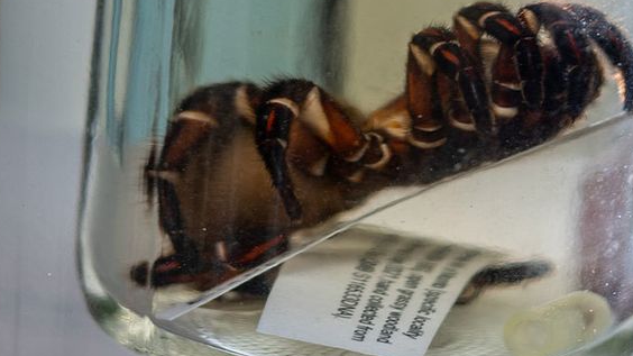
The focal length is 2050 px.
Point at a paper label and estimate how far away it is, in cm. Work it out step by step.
Pixel: (370, 294)
Endpoints: (266, 310), (497, 256)
Size in the image = √((497 − 266)² + (310 − 256)²) = 237 px
Real size ≈ 1.9 cm
Distance = focal length × real size / size in the image = 2050 × 1.9 / 237 = 16.4 cm
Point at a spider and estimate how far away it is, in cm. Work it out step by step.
Pixel: (372, 151)
Endpoints: (129, 272), (626, 42)
Size in the image = √((626 − 129)² + (272 − 42)²) = 548 px
Real size ≈ 4.3 cm
Distance = focal length × real size / size in the image = 2050 × 4.3 / 548 = 16.1 cm
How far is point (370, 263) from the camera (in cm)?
16.5
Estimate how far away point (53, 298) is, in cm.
18.9
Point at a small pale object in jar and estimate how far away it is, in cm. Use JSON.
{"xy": [557, 326], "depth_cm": 16.7}
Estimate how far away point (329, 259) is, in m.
0.164
